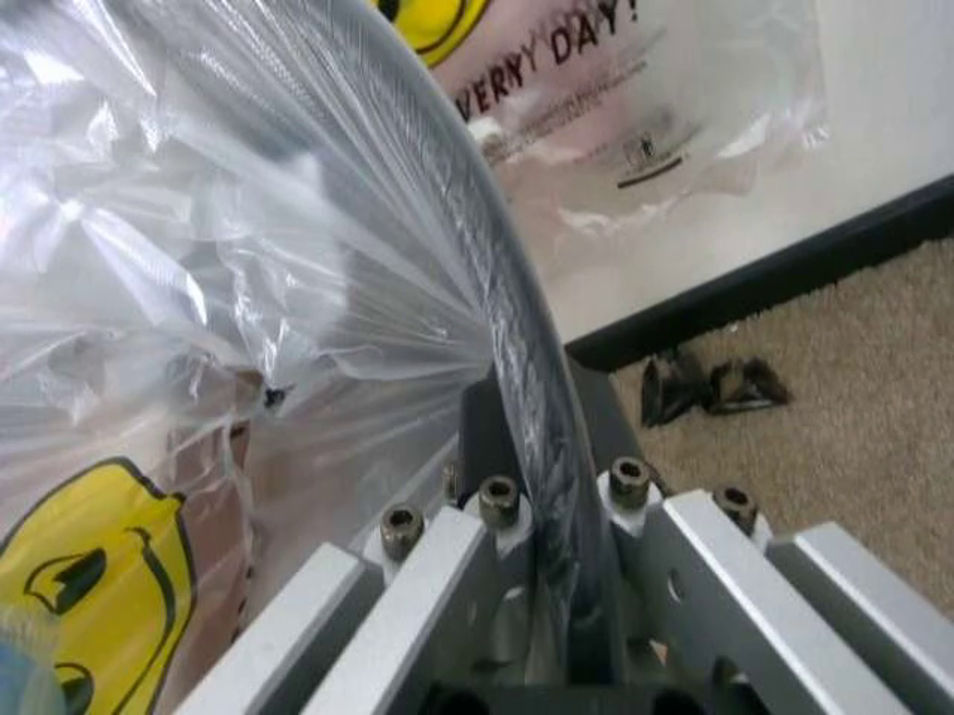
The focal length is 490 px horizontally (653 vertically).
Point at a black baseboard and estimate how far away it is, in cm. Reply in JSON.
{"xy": [775, 274], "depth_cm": 43.0}
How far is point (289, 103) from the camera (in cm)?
13.1
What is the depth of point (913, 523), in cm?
34.3
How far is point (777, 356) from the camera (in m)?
0.436
